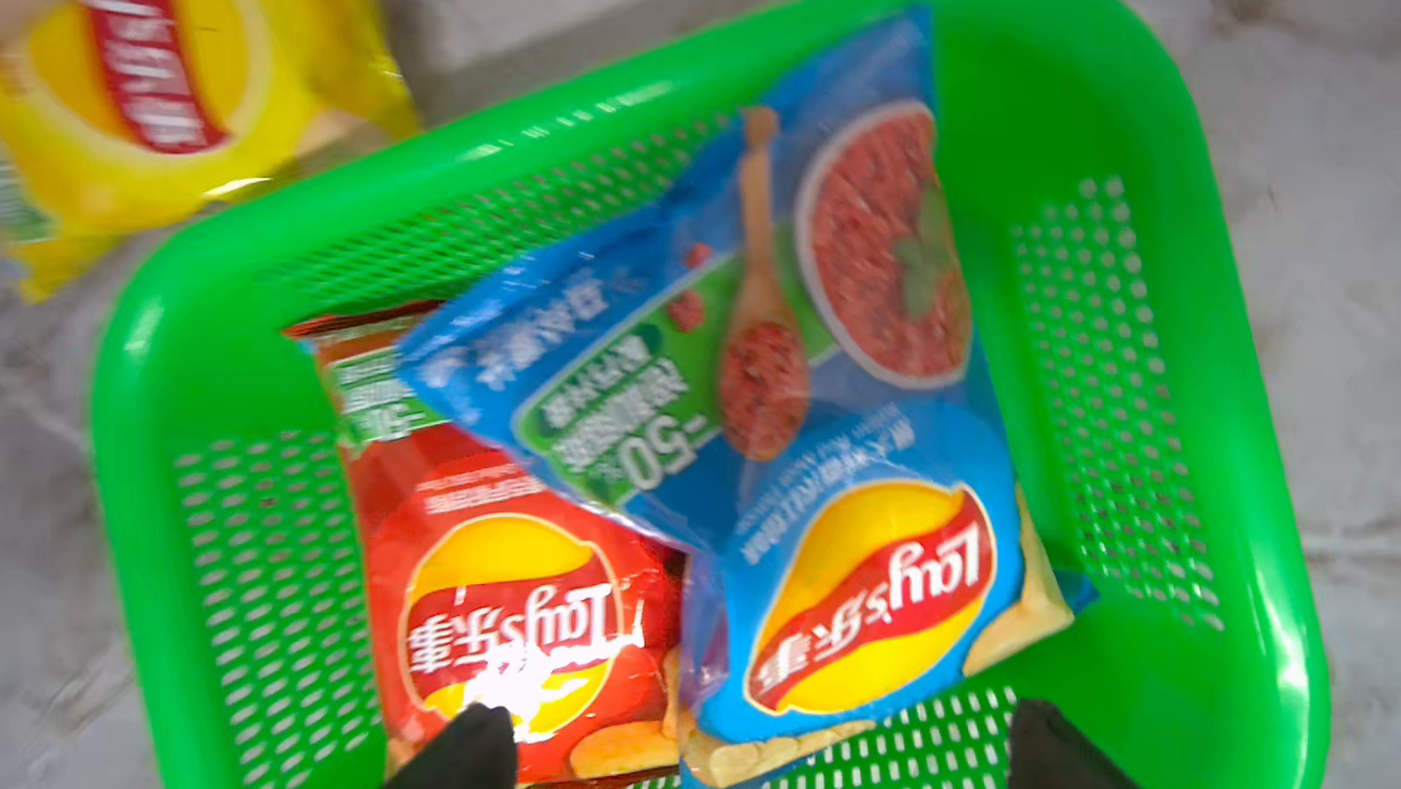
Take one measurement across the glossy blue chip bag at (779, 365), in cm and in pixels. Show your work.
True span ≈ 17.0 cm
Edges: (665, 195), (983, 668)
Span in the image = √((983 − 665)² + (668 − 195)²) = 570 px
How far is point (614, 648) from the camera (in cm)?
22.2
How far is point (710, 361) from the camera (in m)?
0.148
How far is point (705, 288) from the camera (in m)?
0.148
